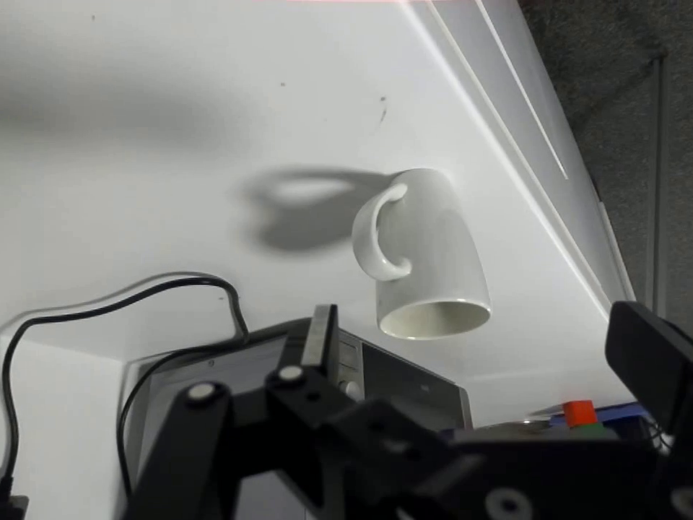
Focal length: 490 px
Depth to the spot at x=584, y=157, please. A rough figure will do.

Roughly 173 centimetres

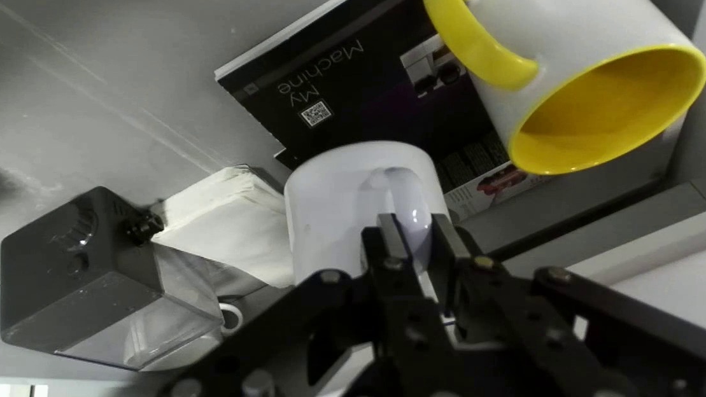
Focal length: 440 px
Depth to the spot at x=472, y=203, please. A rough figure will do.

Roughly 39 centimetres

